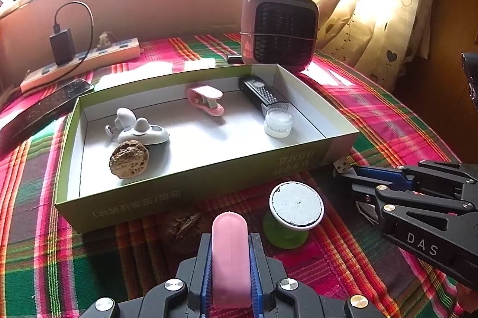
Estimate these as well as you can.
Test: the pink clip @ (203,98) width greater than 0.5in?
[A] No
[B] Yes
[B]
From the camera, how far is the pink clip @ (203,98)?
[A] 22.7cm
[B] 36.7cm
[A]
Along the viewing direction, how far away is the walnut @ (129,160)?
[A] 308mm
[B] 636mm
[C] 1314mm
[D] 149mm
[D]
